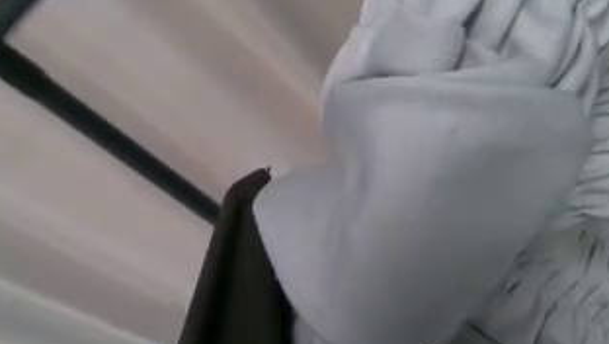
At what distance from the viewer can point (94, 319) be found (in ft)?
4.747

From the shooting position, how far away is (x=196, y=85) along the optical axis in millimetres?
1229

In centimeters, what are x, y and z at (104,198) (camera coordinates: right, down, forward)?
(-42.2, 5.5, 128.6)

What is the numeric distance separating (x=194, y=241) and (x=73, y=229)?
0.918ft

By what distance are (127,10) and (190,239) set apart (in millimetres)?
560

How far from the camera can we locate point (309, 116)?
1.370 m

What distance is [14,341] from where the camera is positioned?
1.374m

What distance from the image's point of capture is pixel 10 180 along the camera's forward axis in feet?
3.857

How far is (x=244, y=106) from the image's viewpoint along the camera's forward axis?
1.304 metres

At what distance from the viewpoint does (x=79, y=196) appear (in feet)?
4.135

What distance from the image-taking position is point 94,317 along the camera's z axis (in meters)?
1.446

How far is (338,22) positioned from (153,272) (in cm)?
71.3

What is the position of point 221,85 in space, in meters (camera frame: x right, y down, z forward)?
(-0.167, -0.172, 1.252)

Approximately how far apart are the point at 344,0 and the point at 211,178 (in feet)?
1.511

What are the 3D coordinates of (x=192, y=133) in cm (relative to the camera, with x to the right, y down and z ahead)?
(-23.5, -7.8, 129.5)

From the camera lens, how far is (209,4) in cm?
114.6
